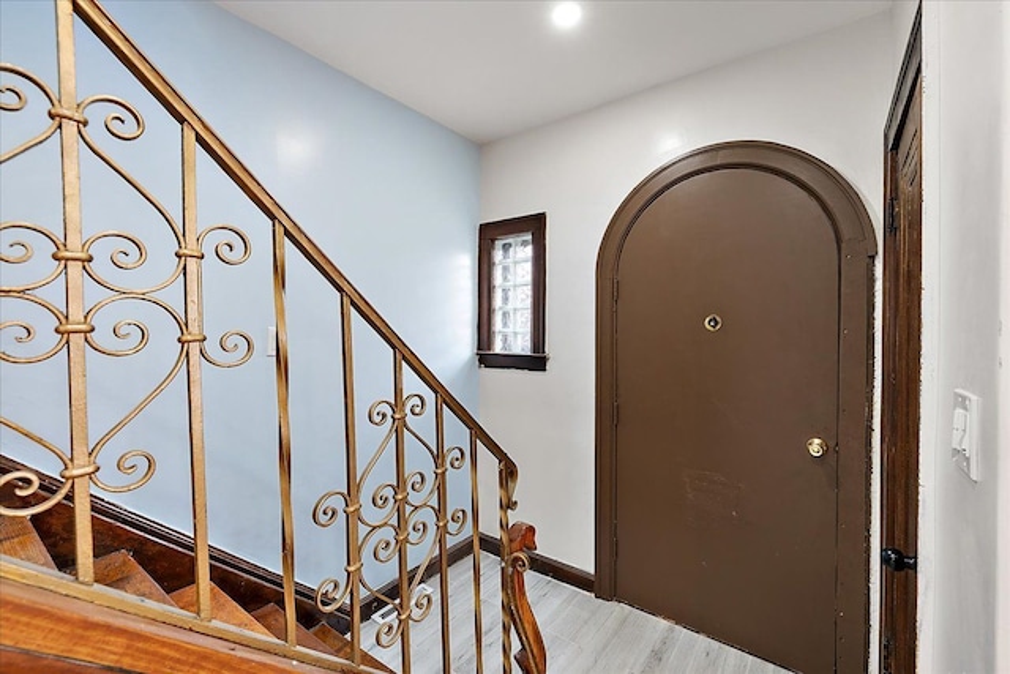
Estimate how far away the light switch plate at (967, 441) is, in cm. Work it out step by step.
Endpoints: (968, 391), (967, 476)
Actual size ≈ 12.4 cm
Size in the image = √((968 - 967)² + (476 - 391)²) = 85 px
Focal length ≈ 450 px
Depth = focal length × actual size / size in the image = 450 × 12.4 / 85 = 65.6 cm
